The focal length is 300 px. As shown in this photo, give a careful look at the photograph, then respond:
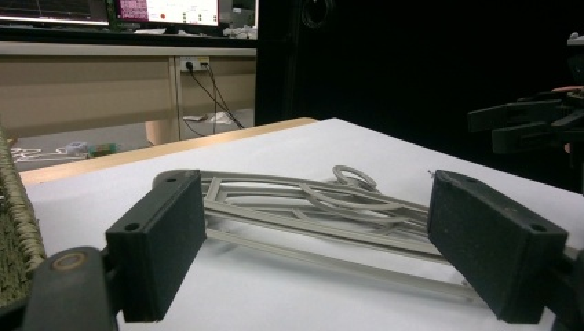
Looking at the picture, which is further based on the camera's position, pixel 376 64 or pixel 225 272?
pixel 376 64

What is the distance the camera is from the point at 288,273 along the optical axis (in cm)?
27.9

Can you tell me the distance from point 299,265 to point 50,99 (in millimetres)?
1579

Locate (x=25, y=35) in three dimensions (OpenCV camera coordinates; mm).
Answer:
(-1029, -504, 1148)

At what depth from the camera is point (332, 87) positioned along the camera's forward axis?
1268mm

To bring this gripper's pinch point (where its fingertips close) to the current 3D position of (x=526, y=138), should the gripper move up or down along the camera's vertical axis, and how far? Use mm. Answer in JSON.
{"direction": "up", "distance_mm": 33}

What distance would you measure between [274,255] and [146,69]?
1556mm

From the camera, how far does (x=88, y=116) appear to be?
4.803 feet

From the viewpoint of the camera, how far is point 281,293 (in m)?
0.257

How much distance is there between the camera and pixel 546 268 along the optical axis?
0.069m

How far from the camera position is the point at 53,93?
134.0 centimetres

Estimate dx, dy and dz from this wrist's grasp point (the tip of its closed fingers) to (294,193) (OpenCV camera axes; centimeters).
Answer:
(-0.7, 2.5, 24.0)

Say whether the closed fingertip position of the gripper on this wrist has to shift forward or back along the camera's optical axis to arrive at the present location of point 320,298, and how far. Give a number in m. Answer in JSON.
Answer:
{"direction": "forward", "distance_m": 0.143}

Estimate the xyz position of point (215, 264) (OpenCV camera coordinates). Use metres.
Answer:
(-0.072, 0.092, 0.280)

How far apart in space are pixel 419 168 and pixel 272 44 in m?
1.131

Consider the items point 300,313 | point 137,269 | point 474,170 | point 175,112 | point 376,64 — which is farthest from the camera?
point 175,112

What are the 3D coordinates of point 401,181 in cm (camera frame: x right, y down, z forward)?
(17.5, 2.5, 47.7)

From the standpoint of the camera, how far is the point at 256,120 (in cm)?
167.7

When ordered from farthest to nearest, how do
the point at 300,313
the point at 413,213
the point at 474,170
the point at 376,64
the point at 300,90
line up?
the point at 300,90
the point at 376,64
the point at 474,170
the point at 413,213
the point at 300,313

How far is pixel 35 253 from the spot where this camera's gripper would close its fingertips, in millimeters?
113

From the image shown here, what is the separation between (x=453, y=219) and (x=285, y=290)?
0.654 ft

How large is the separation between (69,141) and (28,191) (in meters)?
1.902

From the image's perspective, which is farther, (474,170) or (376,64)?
(376,64)

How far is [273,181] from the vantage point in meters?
0.351

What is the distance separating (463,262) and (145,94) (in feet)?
5.777

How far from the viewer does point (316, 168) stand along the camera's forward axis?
1.613 ft

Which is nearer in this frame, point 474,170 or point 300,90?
point 474,170
